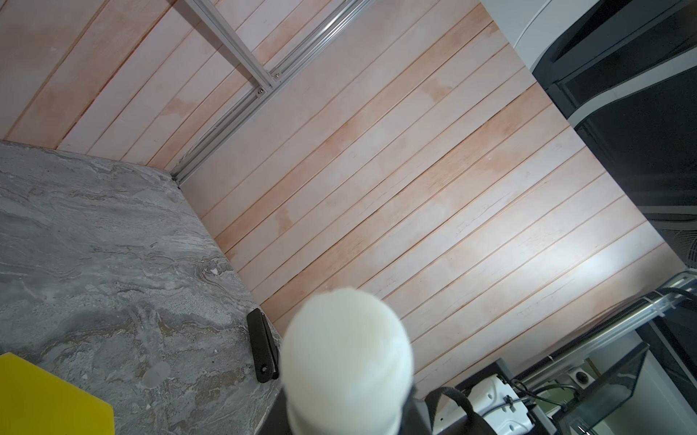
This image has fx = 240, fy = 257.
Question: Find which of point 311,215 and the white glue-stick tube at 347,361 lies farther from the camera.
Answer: point 311,215

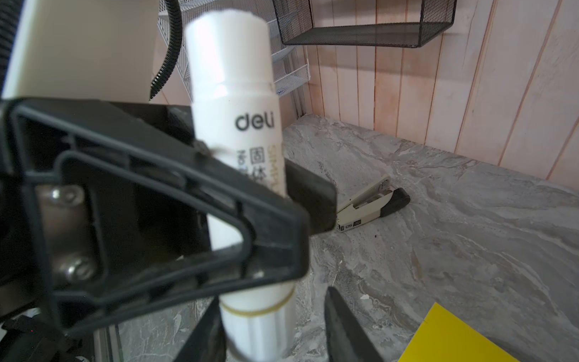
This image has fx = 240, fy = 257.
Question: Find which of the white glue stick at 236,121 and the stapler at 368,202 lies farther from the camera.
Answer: stapler

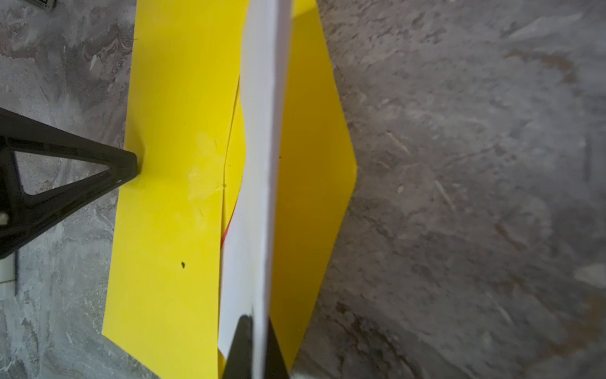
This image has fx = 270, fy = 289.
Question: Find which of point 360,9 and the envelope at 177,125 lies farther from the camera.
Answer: envelope at 177,125

